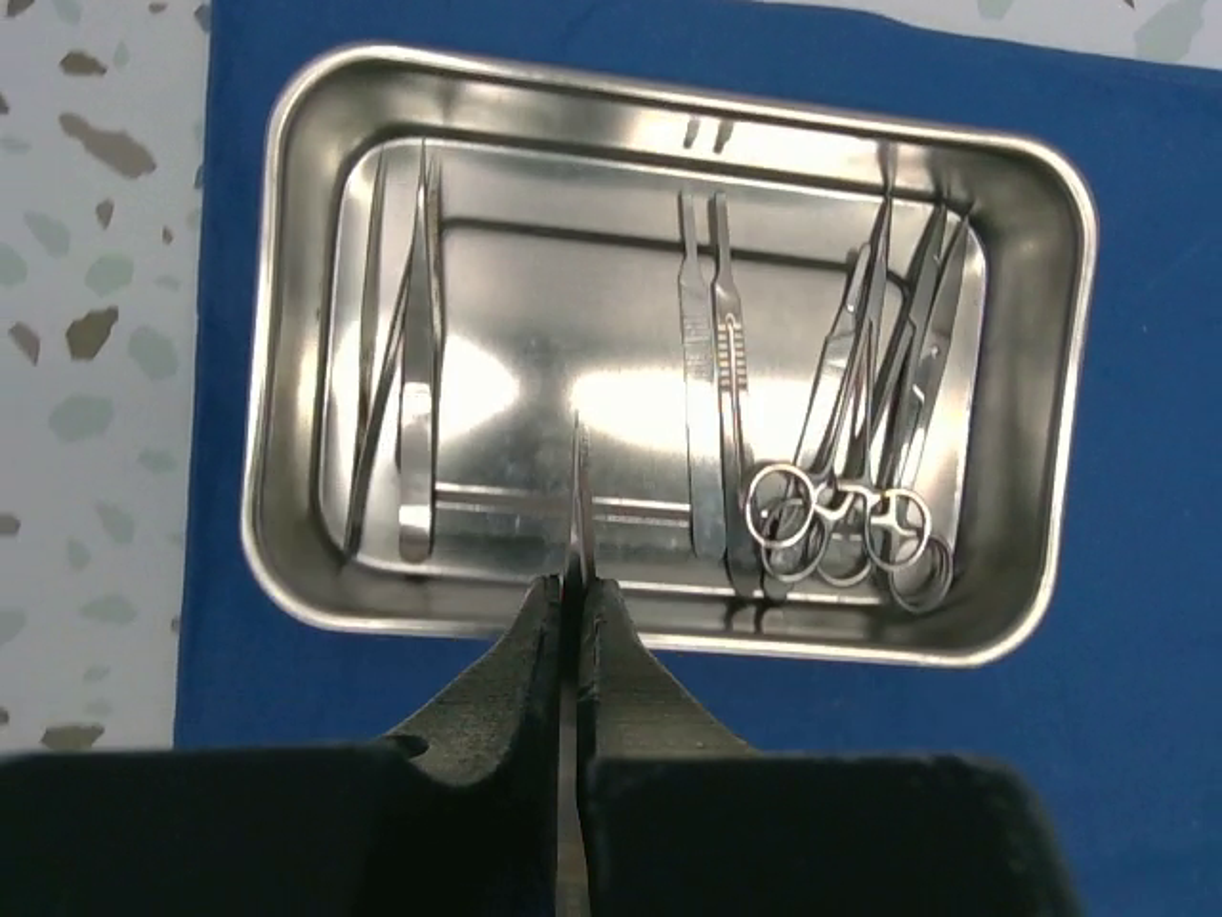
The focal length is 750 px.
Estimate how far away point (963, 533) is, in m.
0.268
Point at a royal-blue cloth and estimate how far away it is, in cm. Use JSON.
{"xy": [1104, 707], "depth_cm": 27.8}
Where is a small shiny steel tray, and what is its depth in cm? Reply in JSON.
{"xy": [562, 167], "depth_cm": 25.3}
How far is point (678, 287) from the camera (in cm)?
25.9
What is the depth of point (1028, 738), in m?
0.275
